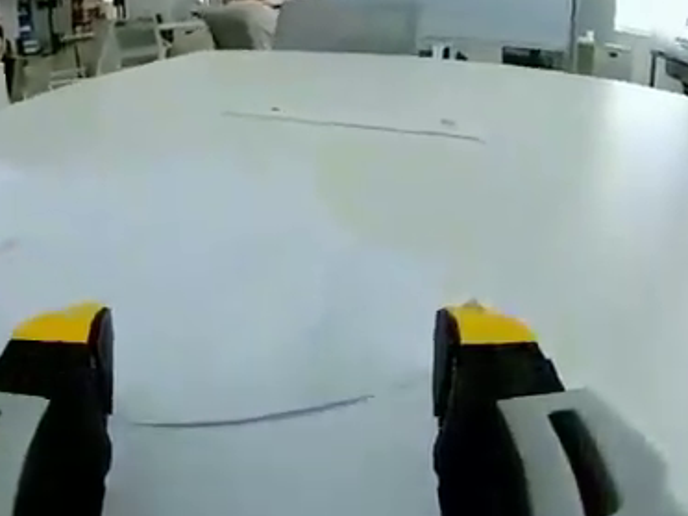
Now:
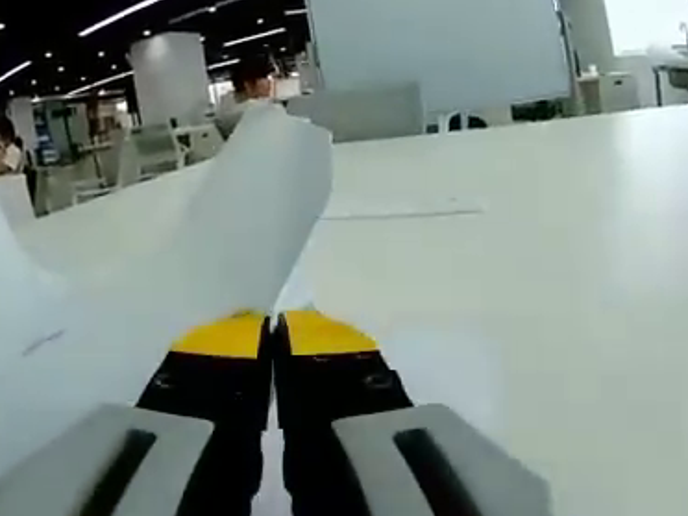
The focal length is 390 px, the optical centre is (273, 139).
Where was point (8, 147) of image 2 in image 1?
out of view
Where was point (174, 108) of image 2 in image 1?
[161, 4]
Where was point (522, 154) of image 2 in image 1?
[516, 96]
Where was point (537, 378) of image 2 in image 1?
[535, 337]
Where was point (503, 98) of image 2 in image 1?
[500, 39]
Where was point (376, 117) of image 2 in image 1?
[369, 32]
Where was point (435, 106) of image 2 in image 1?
[431, 32]
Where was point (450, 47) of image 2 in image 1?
out of view
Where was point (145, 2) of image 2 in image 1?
out of view
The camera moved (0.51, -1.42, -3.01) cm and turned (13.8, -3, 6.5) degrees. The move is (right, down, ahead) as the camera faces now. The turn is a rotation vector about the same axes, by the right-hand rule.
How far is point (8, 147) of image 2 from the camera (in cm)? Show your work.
Match in image 1: out of view, so can't triangulate
Depth by eye ≈ 224.1 cm
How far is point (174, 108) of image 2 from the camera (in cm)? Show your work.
Match in image 1: (161, 4)
Lens distortion: too large to triangulate
Depth by eye ≈ 473.0 cm
